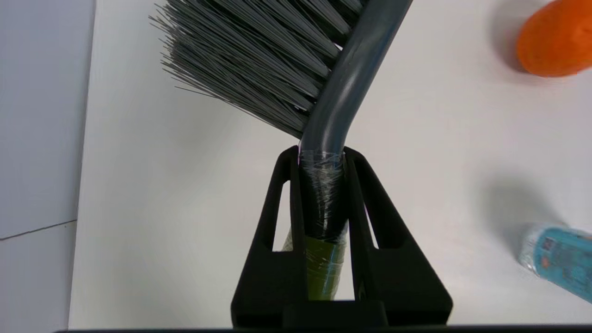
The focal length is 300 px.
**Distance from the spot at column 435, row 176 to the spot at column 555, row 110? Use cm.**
About 15.1 cm apart.

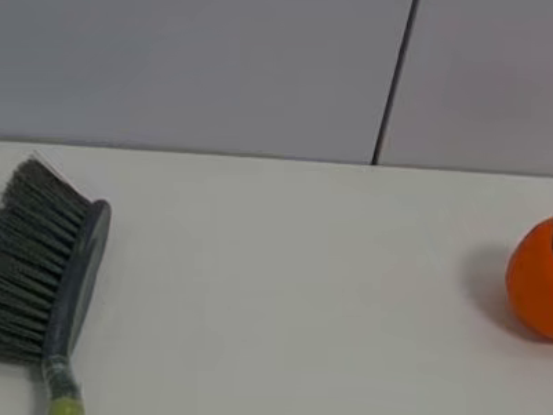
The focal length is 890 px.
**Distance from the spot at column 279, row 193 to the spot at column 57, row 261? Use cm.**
About 19.2 cm apart.

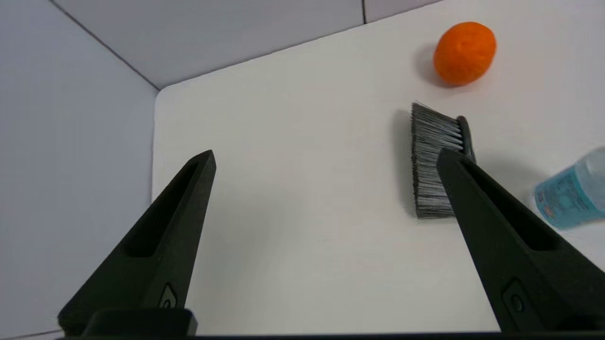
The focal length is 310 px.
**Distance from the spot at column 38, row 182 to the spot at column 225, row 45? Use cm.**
About 33.3 cm apart.

